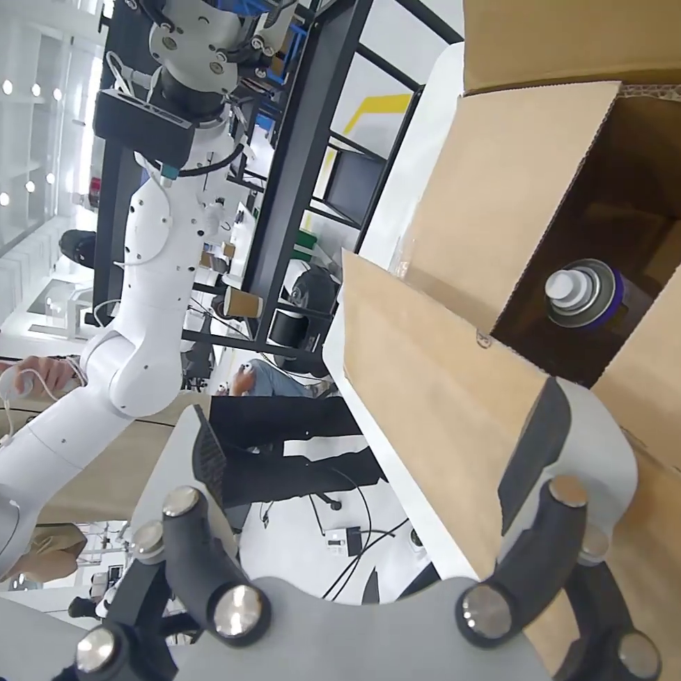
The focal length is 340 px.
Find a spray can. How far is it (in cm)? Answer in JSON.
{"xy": [588, 294], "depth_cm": 18.0}
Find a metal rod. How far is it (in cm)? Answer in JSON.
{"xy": [375, 60], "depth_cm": 83.9}
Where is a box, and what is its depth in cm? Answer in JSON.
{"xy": [672, 167], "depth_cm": 16.9}
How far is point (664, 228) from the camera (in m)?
0.23
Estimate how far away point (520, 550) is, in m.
0.07
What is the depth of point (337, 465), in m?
1.13
